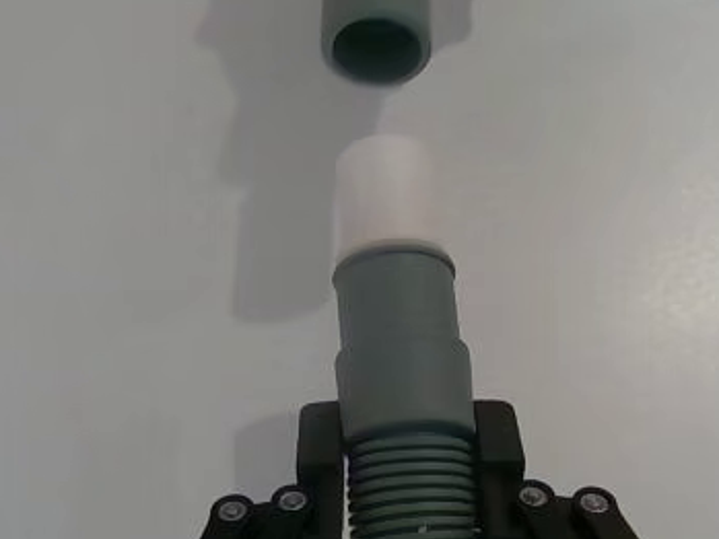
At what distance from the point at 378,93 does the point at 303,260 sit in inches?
2.53

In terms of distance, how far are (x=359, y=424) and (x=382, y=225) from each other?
0.137ft

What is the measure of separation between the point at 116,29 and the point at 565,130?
15.5 centimetres

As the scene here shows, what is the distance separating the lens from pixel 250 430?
0.222m

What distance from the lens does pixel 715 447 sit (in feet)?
0.728

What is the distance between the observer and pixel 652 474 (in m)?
0.219

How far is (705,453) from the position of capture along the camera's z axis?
22.1cm

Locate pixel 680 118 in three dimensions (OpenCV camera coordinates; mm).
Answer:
(105, -49, 267)

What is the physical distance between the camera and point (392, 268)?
0.163 meters

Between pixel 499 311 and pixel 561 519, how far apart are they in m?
0.107

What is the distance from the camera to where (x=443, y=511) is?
0.144 m

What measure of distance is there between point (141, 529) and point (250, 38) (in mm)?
165

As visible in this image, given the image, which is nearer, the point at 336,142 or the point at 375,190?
the point at 375,190

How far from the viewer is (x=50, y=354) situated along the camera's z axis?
23.3 cm

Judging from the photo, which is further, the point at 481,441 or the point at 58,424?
the point at 58,424

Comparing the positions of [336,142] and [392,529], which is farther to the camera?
[336,142]

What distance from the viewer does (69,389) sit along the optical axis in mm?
228

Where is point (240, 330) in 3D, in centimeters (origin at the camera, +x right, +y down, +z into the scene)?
(-3.5, 1.8, 23.7)

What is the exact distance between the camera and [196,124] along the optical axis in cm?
26.8

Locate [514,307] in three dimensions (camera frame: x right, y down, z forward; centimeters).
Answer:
(4.6, 1.2, 23.9)
